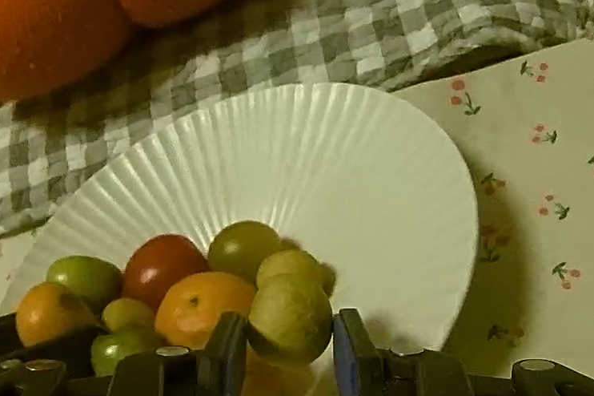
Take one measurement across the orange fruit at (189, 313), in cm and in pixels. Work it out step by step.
Physical size: about 3.6 cm
Edge pixels: (161, 334), (240, 278)
Apparent size = sqrt((240 - 161)^2 + (334 - 278)^2) = 97 px
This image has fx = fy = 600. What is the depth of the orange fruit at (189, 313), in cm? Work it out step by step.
Distance from the camera = focal length * physical size / apparent size = 600 * 3.6 / 97 = 22.3 cm
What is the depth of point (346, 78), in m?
0.31
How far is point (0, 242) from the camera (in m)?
0.37
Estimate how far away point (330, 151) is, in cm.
26.9
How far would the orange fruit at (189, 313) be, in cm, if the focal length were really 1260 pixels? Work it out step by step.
Distance from the camera = focal length * physical size / apparent size = 1260 * 3.6 / 97 = 46.8 cm
